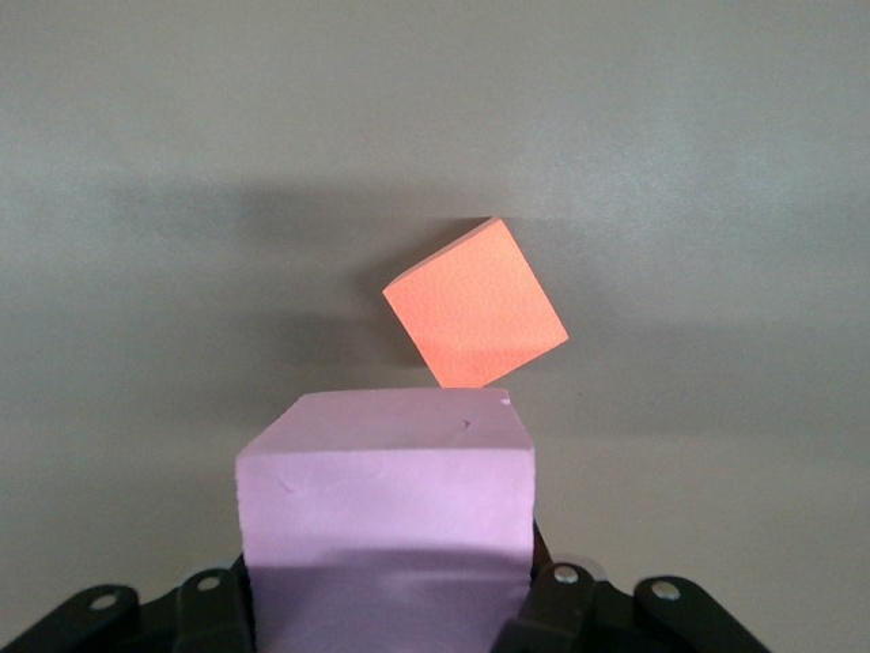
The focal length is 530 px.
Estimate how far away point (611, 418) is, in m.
0.302
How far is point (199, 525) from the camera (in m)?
0.328
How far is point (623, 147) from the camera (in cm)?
27.1
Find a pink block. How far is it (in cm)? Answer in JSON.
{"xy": [385, 499], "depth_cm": 11.0}
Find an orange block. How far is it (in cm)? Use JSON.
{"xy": [476, 312], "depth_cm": 22.7}
